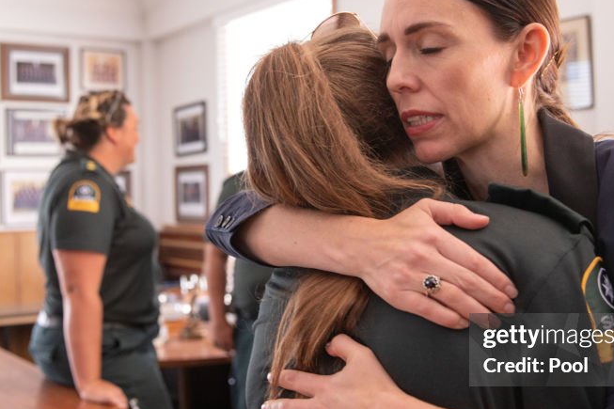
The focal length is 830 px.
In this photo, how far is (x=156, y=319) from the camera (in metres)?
3.08

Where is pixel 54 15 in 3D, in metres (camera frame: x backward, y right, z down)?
(-8.20, -2.40, -1.80)

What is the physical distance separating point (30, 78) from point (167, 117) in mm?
1322

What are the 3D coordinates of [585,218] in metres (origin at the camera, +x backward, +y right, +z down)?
(-0.99, 0.34, 0.02)

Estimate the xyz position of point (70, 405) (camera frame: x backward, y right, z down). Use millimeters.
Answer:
(-2466, -691, 592)

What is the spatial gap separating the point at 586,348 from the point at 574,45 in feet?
11.1

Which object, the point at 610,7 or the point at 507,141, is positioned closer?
the point at 507,141

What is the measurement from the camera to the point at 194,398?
5.65 meters

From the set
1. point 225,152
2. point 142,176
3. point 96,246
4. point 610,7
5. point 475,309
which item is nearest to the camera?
point 475,309

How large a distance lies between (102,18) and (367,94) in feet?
25.4

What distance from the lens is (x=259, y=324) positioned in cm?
116

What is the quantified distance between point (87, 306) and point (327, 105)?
6.16ft

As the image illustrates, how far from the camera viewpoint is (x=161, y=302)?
527 cm

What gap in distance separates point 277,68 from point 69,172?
6.32ft

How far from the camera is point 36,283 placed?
7.71 m

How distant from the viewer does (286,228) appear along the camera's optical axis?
3.93 feet

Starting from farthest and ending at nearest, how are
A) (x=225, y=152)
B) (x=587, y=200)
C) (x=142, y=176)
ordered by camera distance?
(x=142, y=176), (x=225, y=152), (x=587, y=200)

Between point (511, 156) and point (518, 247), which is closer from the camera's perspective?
point (518, 247)

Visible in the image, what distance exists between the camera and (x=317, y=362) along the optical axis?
41.5 inches

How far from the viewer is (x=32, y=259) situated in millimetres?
7680

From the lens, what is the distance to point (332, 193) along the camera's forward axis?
1111 mm

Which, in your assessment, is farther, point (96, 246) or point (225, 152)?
point (225, 152)

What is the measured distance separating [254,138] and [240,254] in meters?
0.27
